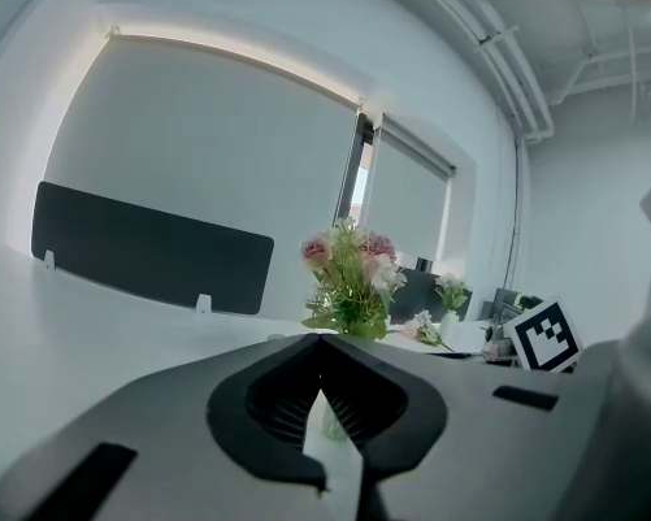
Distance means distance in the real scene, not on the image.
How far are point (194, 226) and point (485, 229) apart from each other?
1.589 meters

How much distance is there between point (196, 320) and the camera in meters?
0.444

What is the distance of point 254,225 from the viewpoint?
2.185ft

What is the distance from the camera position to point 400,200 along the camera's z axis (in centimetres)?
97.9

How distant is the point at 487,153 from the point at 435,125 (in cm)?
69.1

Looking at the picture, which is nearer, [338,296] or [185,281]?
[338,296]

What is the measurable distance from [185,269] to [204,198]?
27.4 cm

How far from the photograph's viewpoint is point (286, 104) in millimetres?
622

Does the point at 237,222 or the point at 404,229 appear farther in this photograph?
the point at 404,229

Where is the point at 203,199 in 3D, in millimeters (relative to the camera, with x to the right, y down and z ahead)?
(-415, -202, 575)

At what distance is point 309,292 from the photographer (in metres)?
0.804

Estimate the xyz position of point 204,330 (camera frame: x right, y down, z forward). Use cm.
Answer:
(-28.4, 17.3, 41.3)

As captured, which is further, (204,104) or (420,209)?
(420,209)

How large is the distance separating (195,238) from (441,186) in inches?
52.85

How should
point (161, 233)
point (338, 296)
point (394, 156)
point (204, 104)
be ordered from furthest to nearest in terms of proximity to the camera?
1. point (394, 156)
2. point (204, 104)
3. point (161, 233)
4. point (338, 296)

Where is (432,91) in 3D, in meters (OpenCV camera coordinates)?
(0.599, -0.901, 0.773)

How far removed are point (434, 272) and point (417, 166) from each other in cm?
67.1

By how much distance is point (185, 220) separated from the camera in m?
0.426

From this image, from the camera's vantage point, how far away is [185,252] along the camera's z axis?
440mm

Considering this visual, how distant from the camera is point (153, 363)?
0.830 ft

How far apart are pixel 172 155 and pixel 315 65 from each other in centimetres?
66.3

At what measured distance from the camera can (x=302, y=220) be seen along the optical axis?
73.9 centimetres

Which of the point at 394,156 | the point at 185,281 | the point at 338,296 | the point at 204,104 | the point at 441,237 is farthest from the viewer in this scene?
the point at 441,237
